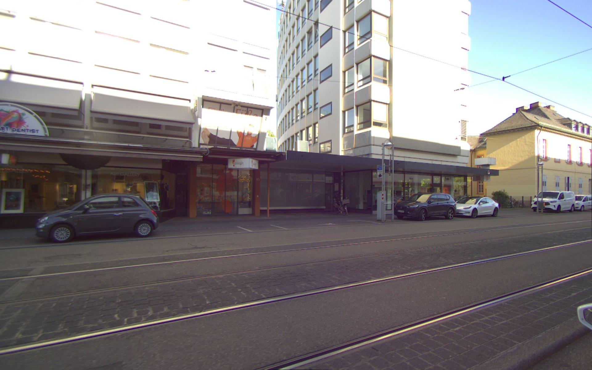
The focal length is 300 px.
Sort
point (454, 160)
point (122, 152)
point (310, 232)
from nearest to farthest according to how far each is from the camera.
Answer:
point (310, 232)
point (122, 152)
point (454, 160)

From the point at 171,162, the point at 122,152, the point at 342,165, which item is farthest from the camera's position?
the point at 342,165

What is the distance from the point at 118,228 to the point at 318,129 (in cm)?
2054

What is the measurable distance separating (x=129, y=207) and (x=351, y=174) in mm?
18583

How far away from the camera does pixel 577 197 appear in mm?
31174

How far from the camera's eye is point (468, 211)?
20939 millimetres

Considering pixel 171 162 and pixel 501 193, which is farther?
pixel 501 193

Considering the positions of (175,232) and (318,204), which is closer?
(175,232)

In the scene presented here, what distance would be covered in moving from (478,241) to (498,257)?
2.30 m

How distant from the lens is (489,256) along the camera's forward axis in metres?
6.77

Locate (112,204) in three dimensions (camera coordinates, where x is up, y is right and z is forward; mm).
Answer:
(-618, -6865, 11209)

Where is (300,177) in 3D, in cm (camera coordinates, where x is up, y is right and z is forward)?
(74, 17, 2439)

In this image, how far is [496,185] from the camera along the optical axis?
3779 centimetres

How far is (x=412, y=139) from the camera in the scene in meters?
24.1

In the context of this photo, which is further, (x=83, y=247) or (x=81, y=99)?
(x=81, y=99)

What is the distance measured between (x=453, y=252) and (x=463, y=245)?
110 cm

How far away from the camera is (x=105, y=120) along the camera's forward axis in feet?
46.0

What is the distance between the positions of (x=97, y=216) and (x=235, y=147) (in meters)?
9.56

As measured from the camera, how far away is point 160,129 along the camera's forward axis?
15199 millimetres

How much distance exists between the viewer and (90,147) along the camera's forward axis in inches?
476

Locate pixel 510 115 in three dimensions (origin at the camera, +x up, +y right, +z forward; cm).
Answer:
(856, 2620, 3750)

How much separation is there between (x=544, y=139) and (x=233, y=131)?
3756 centimetres

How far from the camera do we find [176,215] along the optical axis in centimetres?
1743
